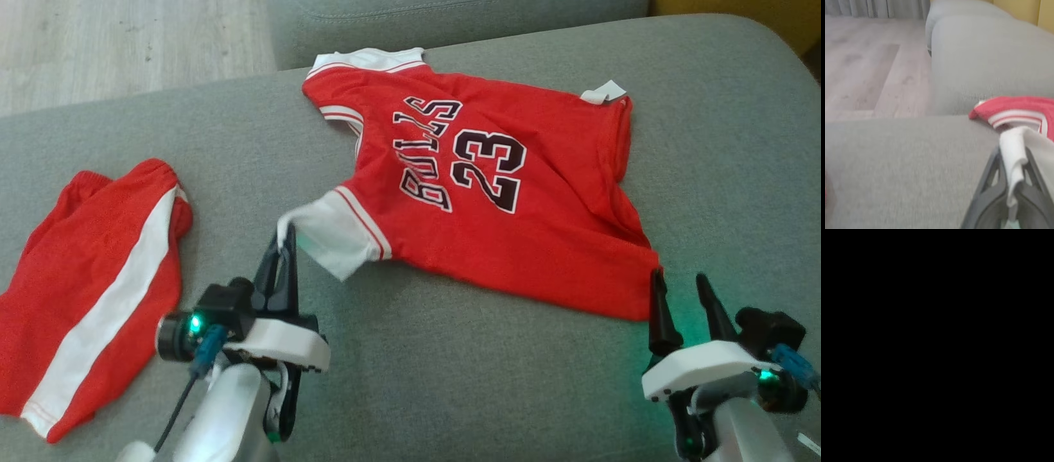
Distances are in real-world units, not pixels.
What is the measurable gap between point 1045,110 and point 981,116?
0.09 m

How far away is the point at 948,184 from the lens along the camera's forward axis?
226 mm

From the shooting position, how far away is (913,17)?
135.54 inches

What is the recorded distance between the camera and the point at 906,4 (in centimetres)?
338.1

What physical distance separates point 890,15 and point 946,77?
3.07m

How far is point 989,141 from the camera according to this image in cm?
29.1

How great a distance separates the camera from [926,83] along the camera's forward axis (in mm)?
1484

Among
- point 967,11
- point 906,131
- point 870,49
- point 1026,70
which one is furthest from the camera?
point 870,49

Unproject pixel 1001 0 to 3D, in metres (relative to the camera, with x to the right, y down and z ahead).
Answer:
(0.527, -0.979, 2.176)

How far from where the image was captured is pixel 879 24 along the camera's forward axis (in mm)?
3028

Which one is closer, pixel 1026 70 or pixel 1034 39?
pixel 1026 70

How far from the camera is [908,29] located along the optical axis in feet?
9.19

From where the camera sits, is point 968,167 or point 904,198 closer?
point 904,198

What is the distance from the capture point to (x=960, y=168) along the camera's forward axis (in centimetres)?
24.5

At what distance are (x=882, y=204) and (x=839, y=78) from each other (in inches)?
56.78

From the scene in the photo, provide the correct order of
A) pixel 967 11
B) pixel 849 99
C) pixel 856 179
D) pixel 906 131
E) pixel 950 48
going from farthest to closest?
pixel 967 11
pixel 849 99
pixel 950 48
pixel 906 131
pixel 856 179

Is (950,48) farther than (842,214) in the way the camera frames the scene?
Yes

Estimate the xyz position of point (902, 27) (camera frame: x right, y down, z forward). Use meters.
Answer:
(-0.371, -0.917, 2.934)

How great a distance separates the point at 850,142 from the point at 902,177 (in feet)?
0.30

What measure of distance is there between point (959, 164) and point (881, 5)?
11.355ft

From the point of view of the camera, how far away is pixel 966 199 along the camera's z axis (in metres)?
0.21

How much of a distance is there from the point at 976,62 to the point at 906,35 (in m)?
2.06

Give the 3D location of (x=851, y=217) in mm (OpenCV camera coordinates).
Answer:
(-64, 77, 205)
